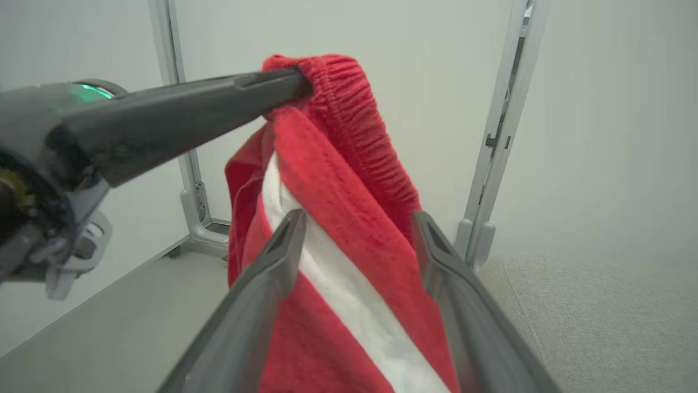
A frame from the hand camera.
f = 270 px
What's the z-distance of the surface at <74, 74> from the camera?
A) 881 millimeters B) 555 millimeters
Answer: B) 555 millimeters
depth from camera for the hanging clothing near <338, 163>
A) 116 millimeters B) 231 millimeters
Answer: A) 116 millimeters
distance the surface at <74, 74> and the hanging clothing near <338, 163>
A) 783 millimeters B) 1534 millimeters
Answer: A) 783 millimeters
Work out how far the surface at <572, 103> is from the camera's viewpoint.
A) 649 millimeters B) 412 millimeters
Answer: A) 649 millimeters
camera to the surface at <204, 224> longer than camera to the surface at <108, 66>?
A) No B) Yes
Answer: B) Yes
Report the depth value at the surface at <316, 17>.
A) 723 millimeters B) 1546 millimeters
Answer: A) 723 millimeters
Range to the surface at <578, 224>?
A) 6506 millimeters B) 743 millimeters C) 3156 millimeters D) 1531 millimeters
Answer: B) 743 millimeters
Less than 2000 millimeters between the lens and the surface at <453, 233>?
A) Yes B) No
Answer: A) Yes
